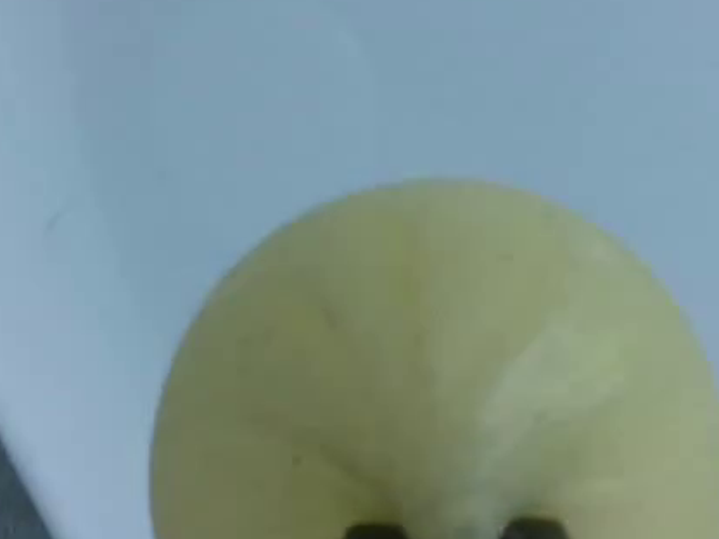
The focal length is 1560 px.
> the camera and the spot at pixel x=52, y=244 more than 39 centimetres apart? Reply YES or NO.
NO
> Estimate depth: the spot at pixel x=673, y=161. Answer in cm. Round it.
That's 24 centimetres.
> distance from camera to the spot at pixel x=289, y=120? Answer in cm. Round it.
23 centimetres, roughly.
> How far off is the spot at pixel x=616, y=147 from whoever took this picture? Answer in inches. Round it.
I'd say 9 inches.
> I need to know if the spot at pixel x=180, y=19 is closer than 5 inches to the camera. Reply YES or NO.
NO
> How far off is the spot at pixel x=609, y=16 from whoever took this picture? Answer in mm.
Its depth is about 235 millimetres.
